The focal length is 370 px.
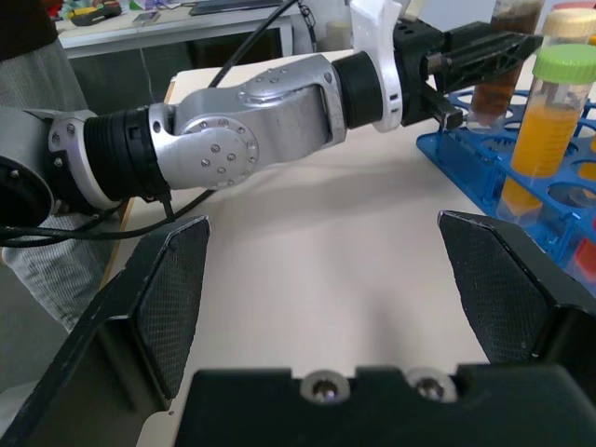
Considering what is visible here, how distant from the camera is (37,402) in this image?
0.173 ft

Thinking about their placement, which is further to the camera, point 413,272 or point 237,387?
point 413,272

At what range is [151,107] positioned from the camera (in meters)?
0.233

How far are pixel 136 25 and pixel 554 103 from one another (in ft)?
3.602

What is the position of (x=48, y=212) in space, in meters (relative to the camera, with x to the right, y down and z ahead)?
(-0.150, -0.007, 0.225)

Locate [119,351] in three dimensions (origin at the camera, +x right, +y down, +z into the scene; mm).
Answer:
(-30, 22, 62)

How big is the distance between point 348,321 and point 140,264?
167 mm

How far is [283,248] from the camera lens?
270 mm

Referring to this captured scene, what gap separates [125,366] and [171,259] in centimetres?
2.2

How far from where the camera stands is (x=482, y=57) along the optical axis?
0.779 ft

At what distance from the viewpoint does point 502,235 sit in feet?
0.254

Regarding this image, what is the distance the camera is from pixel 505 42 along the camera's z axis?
23.9cm

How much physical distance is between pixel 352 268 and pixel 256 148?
0.102 m

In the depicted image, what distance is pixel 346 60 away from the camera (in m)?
0.236

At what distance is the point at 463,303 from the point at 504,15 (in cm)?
24.5

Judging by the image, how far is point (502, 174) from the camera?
258 millimetres

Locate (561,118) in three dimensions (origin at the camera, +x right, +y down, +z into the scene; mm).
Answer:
(153, -60, 208)

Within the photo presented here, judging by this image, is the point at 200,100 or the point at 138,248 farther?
the point at 200,100

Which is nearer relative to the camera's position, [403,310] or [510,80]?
[403,310]

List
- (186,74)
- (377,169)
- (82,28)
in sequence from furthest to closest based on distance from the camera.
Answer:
(82,28), (186,74), (377,169)

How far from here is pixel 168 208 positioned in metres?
0.274

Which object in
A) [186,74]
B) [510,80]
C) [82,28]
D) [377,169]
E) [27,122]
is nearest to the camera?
[27,122]

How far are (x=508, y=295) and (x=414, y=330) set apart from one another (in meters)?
0.147
